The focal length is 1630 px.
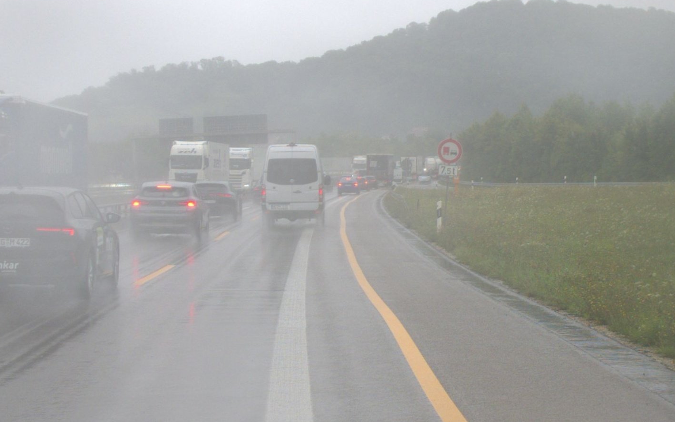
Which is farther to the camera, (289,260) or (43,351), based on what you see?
(289,260)

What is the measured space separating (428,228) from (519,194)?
2863 millimetres

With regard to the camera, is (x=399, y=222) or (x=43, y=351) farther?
(x=399, y=222)

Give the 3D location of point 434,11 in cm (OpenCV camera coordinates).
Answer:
(286, -583, 4786)

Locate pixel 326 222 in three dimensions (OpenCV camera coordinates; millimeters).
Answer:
(-332, 325, 48271)

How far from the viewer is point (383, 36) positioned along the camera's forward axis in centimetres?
4797

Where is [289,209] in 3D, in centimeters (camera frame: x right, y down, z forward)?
(-147, -5, 5025)

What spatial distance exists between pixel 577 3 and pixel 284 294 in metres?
12.5

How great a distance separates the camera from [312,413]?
10782mm

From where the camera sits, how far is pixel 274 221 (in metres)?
48.5

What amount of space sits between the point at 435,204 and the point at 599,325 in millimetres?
29561

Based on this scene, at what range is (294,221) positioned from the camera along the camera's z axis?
48213 mm

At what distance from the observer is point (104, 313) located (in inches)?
732

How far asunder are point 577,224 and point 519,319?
3241 millimetres

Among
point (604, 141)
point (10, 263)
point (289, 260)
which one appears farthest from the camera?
point (289, 260)

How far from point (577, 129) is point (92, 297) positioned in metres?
30.1

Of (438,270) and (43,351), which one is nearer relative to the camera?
(43,351)

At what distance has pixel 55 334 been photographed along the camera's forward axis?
18758 millimetres

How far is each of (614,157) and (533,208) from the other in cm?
275

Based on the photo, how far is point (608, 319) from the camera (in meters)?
18.5

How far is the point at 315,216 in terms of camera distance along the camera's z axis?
48.3 metres

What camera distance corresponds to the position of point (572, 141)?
47.6 metres

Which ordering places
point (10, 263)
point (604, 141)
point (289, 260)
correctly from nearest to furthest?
point (10, 263) → point (604, 141) → point (289, 260)
